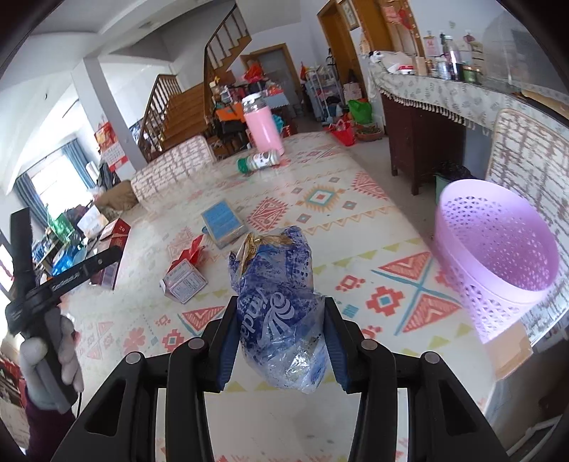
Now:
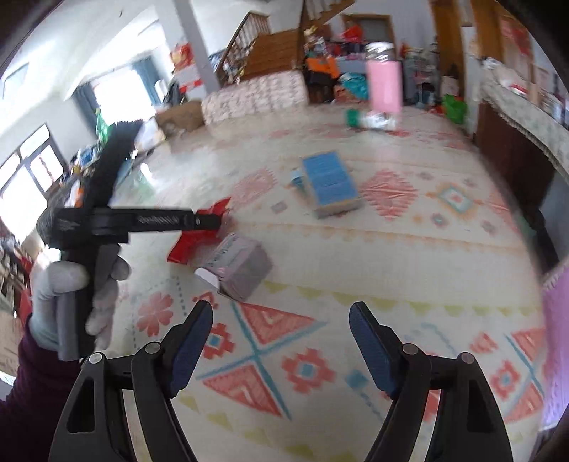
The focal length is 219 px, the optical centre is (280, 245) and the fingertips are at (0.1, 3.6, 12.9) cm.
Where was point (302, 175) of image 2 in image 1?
[205, 225]
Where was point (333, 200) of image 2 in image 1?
[224, 234]
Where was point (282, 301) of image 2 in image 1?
[205, 303]
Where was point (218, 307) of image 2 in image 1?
[170, 321]
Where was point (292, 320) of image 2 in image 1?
[212, 311]
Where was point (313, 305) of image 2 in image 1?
[222, 299]
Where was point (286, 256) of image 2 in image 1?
[207, 276]
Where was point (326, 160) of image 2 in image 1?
[219, 208]
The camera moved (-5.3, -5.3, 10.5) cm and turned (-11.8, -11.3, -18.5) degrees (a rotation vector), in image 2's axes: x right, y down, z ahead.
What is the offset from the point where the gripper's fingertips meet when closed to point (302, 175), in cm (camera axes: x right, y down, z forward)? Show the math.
In image 1: (205, 225)
Lens distortion: too large to triangulate
Depth ≈ 26.3 cm
Right of the camera ≈ 2.7 cm
Down from the camera ≈ -8.7 cm
Offset = (right, down, depth) - fingertips = (2.7, -8.7, 26.3) - (0.1, 3.6, 12.9) = (2.6, -12.3, 13.4) cm
Between the fingers? no
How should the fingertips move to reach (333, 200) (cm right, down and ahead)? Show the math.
In image 1: (224, 234)
Lens distortion: small
Without the rotation = (224, 234) rotated by (11.8, 11.3, 18.5) degrees = (280, 179)
Shift in x = 280 - 333 = -53 px
Pixels from centre = 280 - 280 = 0 px
Depth = (focal length · move right - pixels from centre · move ahead) / shift = (219 · (-5.3) - 0 · 10.5) / (-53) = (-1160.7 - 0) / (-53) = -1160.7 / (-53) = 21.9 cm
Right of the camera = (x - centre x) · depth / focal length = (333 - 280) · 21.9 / 219 = 5.3 cm
Down from the camera = (y - centre y) · depth / focal length = (200 - 245) · 21.9 / 219 = -4.5 cm
Offset = (right, down, depth) - fingertips = (5.3, -4.5, 21.9) - (0.1, 3.6, 12.9) = (5.2, -8.1, 9.0) cm
Between the fingers? no
